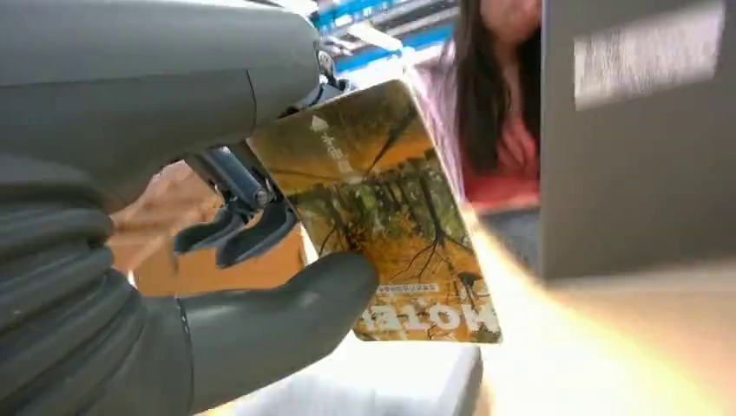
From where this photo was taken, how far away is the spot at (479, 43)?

That's 62.6 cm.

